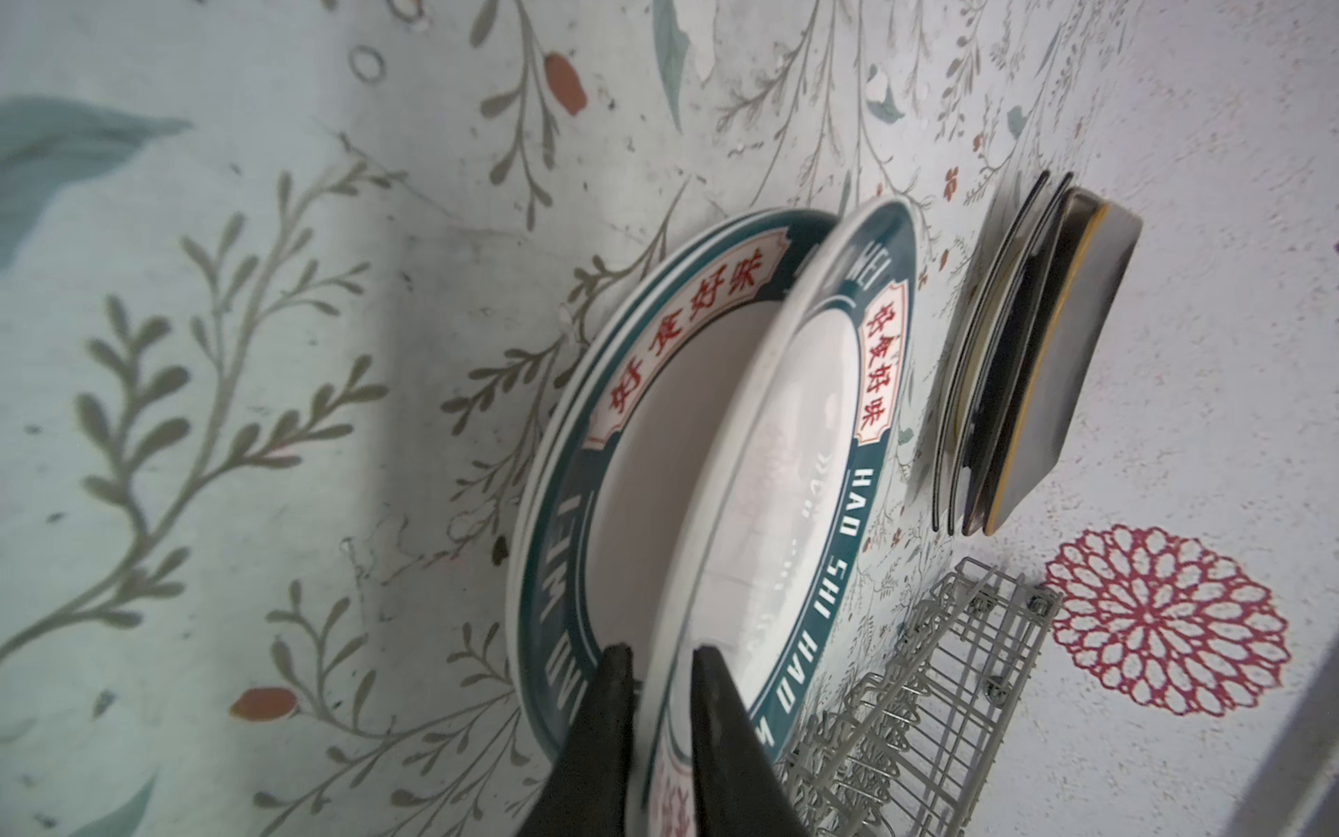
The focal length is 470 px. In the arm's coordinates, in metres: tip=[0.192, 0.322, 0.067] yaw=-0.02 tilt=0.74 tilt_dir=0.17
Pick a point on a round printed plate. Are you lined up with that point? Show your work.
Round printed plate: at (616, 480)
Where the gripper would land, going straight down: (571, 587)
Gap right in the picture ~ 0.018 m
Gap up in the picture ~ 0.020 m
Picture right, in the arm's axes = (cos(yaw), sin(yaw)) = (cos(-0.02), sin(-0.02)) = (1.000, -0.020)
Picture up, in the arm's axes = (-sin(yaw), cos(yaw)) = (0.020, 1.000)
Move = gap right * picture right + gap up * picture up = 0.018 * (1.000, -0.020) + 0.020 * (0.020, 1.000) = (0.018, 0.020) m
Goal = tip + move = (0.192, 0.322) + (0.018, 0.020) = (0.210, 0.342) m
Length of the move = sqrt(0.018**2 + 0.020**2) = 0.027 m
Lined up (within 0.02 m)? 0.027 >= 0.02, so no
